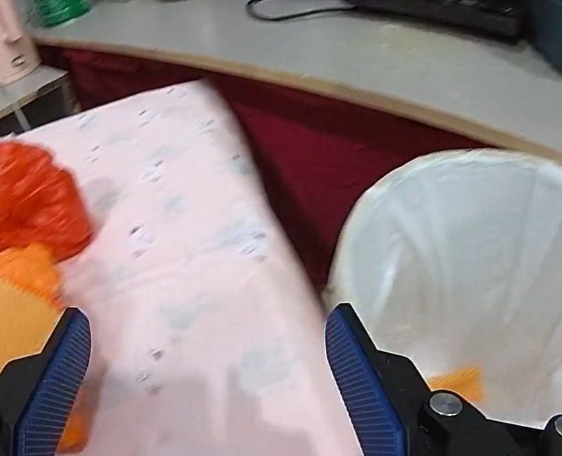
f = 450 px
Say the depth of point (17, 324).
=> 0.217 m
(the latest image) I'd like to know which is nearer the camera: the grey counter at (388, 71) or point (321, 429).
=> Point (321, 429)
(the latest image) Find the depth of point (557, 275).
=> 0.359 m
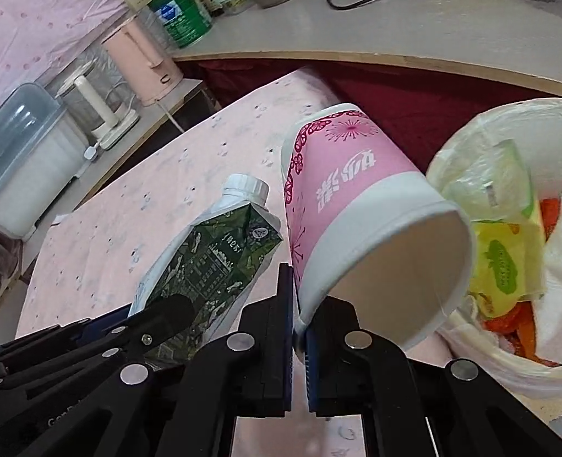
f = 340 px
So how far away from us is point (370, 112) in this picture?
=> 0.641 m
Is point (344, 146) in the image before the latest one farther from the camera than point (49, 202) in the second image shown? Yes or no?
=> No
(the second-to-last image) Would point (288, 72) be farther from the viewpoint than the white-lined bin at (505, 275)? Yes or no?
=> Yes
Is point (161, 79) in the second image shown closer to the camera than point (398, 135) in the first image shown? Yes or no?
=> No
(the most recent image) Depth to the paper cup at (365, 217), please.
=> 0.088 m
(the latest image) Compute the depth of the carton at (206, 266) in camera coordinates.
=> 0.189 m
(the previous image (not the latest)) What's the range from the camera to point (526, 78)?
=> 0.433 m
